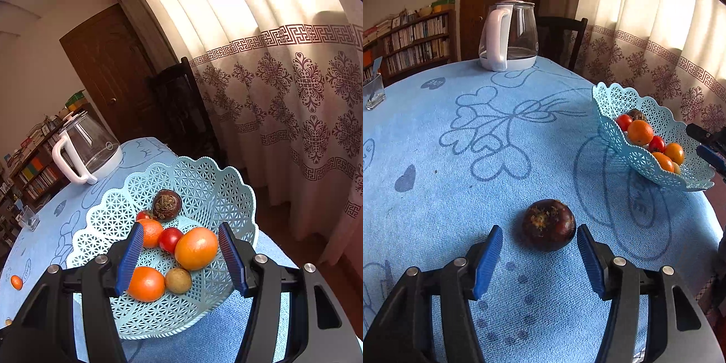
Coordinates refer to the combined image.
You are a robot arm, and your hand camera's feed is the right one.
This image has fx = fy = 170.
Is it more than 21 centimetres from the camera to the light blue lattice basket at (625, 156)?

No

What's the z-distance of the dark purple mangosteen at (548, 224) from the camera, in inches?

4.6 inches

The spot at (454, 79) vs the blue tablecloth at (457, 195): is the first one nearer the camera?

No

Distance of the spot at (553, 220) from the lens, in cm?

11.7 centimetres

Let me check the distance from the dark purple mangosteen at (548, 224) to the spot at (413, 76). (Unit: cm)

55.0 centimetres

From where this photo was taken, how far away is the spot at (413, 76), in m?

0.318 metres

